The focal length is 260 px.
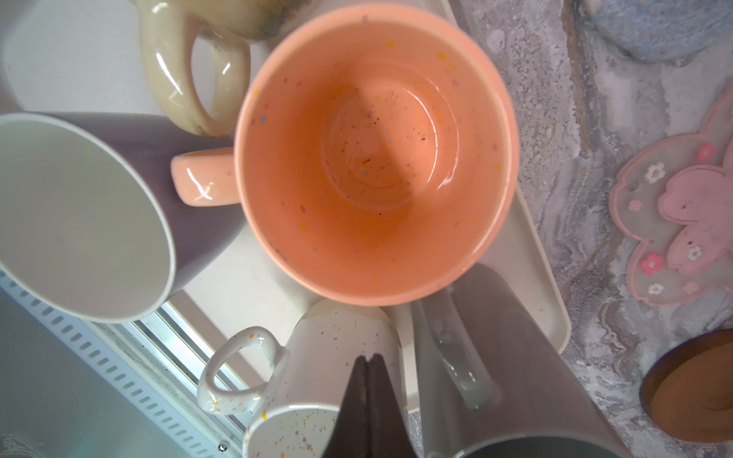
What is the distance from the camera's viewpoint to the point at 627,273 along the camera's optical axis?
19.0cm

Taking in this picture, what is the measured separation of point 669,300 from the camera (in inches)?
7.63

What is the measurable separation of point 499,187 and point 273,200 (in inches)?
3.19

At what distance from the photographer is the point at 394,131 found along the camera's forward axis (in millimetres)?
157

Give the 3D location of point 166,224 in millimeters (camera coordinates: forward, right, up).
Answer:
(101, -79, 0)

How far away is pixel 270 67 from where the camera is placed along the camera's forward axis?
7.3cm

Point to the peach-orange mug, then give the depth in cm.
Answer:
(377, 158), 16.3 cm

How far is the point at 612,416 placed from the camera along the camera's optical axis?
0.786ft

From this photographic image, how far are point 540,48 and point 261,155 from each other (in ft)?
0.538

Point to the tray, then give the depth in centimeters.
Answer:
[531,278], 19.2 centimeters

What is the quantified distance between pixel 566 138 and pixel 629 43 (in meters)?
0.050

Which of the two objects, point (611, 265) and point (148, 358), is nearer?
point (611, 265)

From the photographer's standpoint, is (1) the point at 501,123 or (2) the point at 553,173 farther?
(2) the point at 553,173

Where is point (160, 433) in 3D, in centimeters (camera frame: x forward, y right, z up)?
(29.2, -23.6, -22.4)

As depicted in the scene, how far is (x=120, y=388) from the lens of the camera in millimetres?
270

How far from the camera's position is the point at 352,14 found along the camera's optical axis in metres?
0.067

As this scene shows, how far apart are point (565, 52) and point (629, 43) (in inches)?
1.16

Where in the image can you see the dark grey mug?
[515,357]

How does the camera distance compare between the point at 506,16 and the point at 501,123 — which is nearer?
the point at 501,123

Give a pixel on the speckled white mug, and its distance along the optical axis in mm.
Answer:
(309,357), 147 mm

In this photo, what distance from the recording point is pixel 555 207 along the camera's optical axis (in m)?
0.178
